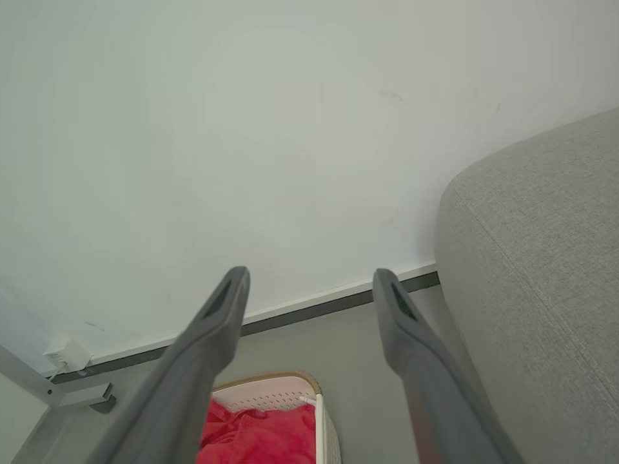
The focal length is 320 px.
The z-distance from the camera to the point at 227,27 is 49.0 cm.
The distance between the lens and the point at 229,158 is 59.4 cm.
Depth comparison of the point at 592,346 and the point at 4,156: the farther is the point at 4,156.
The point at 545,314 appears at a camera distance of 23.6 cm.
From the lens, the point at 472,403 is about 6.0 cm away.
